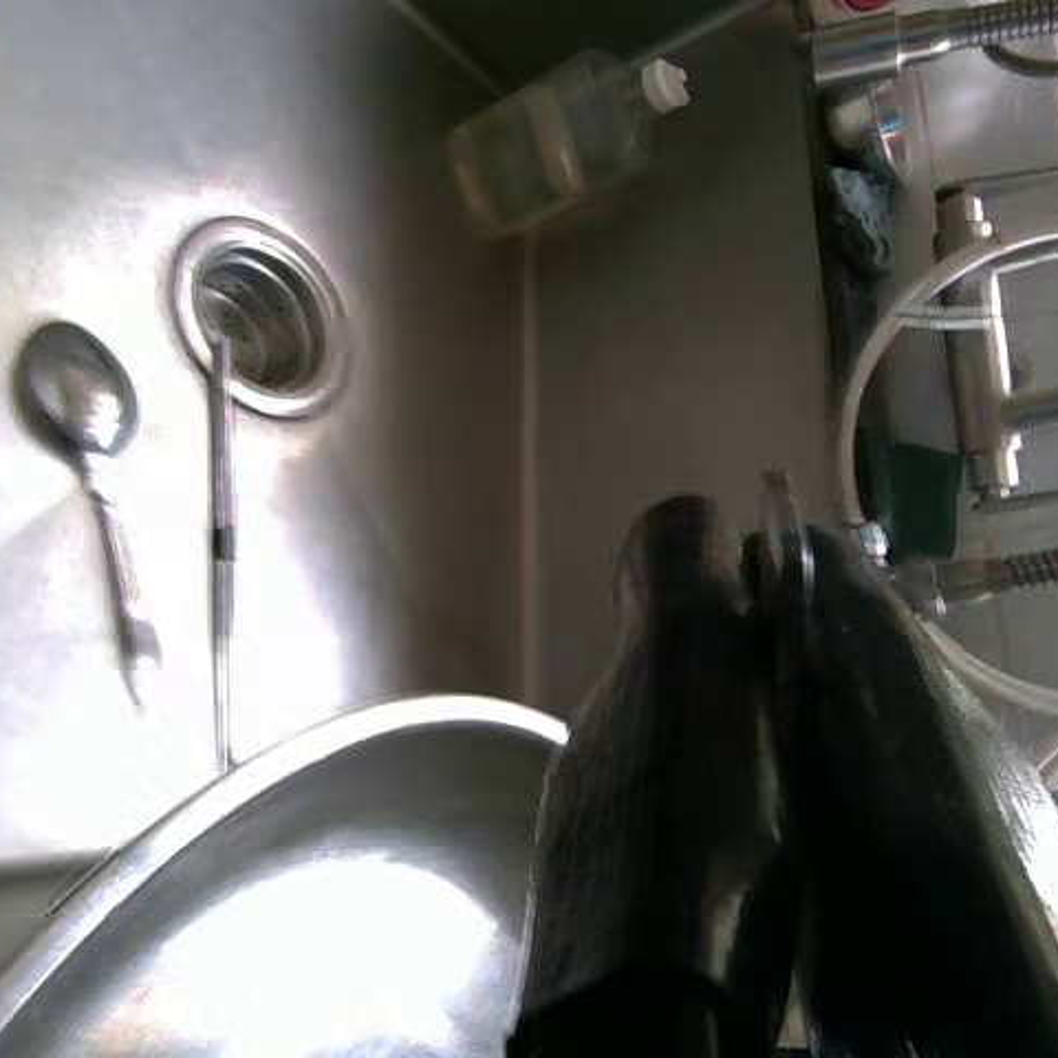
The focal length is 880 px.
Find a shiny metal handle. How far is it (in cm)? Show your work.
Pixel: (139, 649)
Edges: (92, 458), (146, 672)
Apparent size = sqrt((146 - 92)**2 + (672 - 458)**2) = 221 px
Real size ~ 9.5 cm
Distance from the camera = focal length * real size / apparent size = 880 * 9.5 / 221 = 37.8 cm
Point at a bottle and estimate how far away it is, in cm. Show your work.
Pixel: (571, 133)
Edges: (461, 190), (685, 72)
Apparent size = sqrt((685 - 461)**2 + (190 - 72)**2) = 253 px
Real size ~ 17.2 cm
Distance from the camera = focal length * real size / apparent size = 880 * 17.2 / 253 = 59.8 cm
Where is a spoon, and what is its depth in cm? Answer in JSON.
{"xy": [76, 391], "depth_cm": 37.5}
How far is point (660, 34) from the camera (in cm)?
61.5
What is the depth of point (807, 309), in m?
0.526
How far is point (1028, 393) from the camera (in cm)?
46.8
